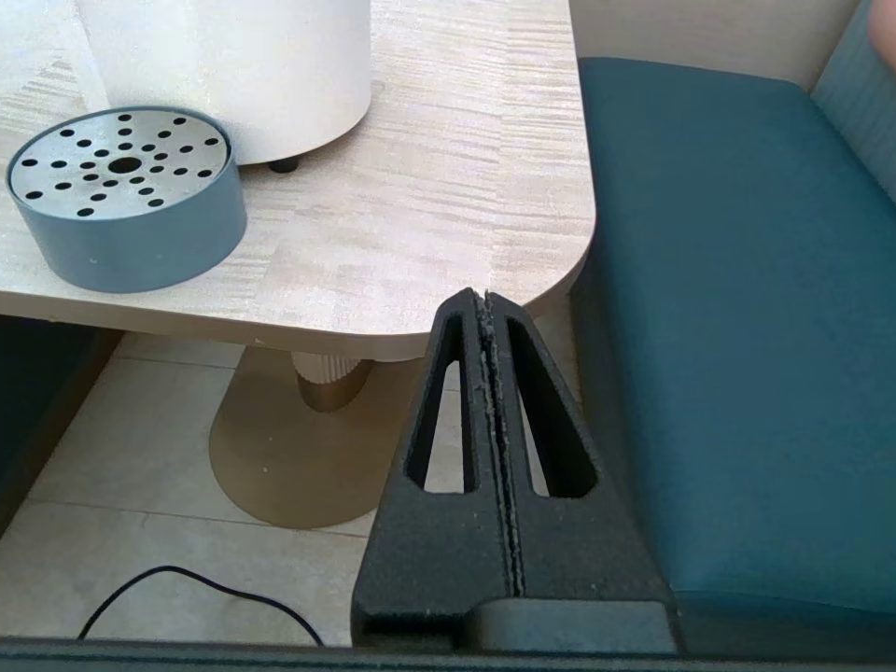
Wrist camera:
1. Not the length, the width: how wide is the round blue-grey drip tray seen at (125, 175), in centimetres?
Close to 11.2 centimetres.
